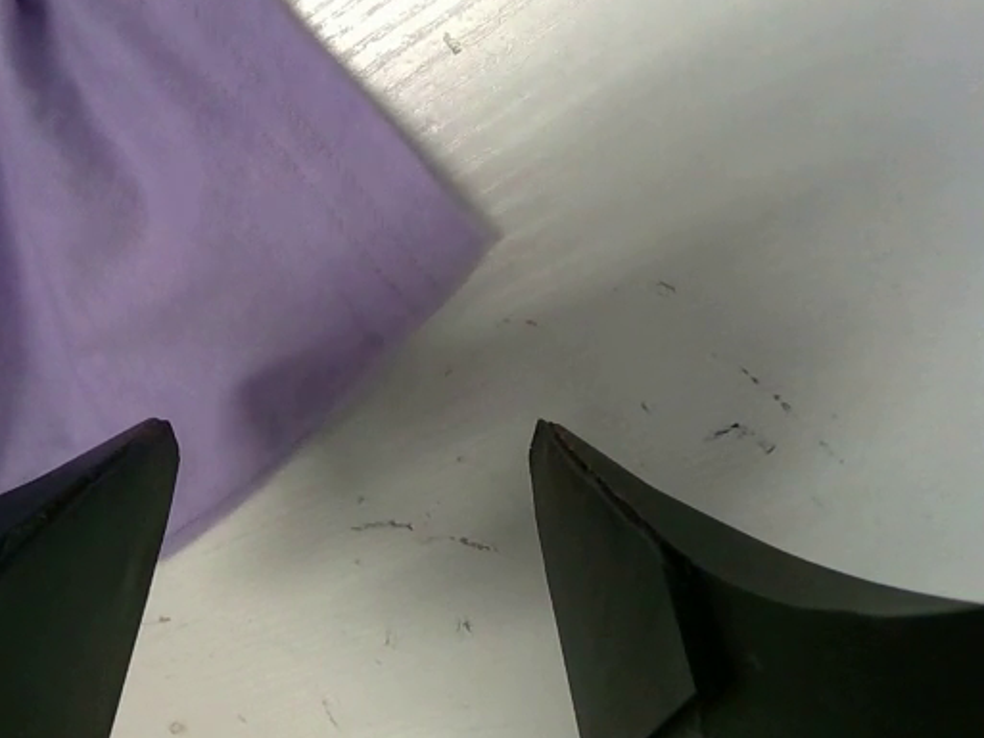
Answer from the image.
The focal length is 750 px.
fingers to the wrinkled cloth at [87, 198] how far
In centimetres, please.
About 8.2 cm straight-line.
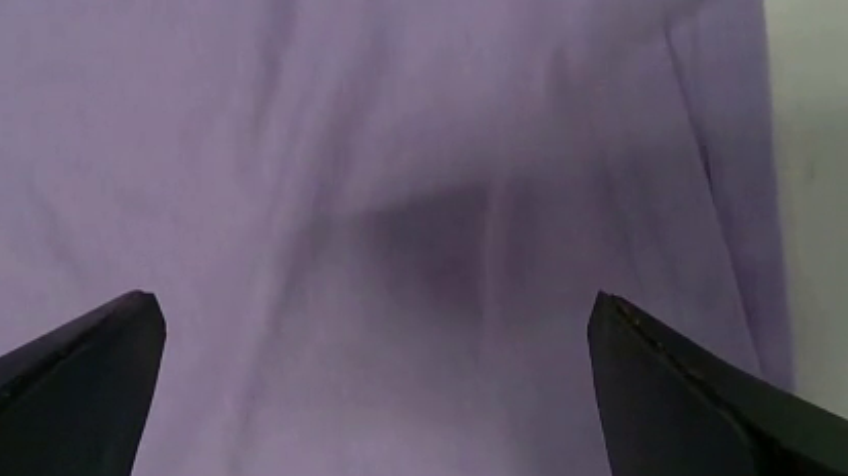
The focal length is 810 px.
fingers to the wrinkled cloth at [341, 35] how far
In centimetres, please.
About 7.2 cm straight-line.
